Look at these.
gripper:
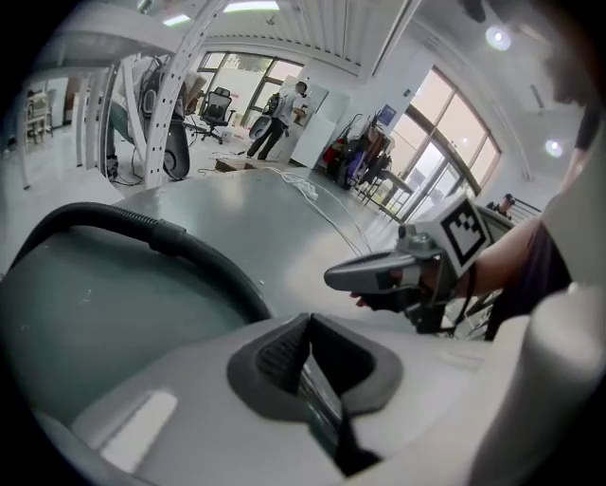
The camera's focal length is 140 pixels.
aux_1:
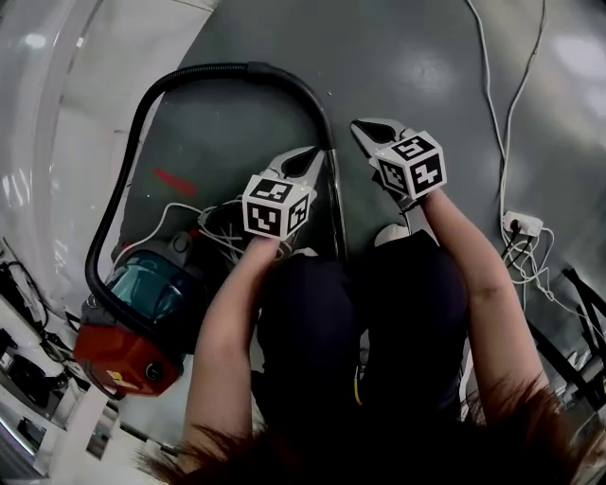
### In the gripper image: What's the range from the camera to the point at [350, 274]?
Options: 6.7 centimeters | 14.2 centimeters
14.2 centimeters

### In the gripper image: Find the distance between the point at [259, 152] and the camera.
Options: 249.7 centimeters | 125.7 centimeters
249.7 centimeters

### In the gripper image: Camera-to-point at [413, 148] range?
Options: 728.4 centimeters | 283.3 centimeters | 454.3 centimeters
283.3 centimeters

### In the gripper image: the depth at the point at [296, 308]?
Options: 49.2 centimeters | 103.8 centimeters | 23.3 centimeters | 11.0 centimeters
23.3 centimeters

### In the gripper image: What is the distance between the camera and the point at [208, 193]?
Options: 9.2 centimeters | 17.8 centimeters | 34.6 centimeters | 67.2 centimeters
34.6 centimeters

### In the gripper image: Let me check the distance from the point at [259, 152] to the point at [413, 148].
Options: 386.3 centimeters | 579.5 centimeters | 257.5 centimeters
386.3 centimeters

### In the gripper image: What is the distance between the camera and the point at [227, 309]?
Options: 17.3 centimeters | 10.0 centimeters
17.3 centimeters

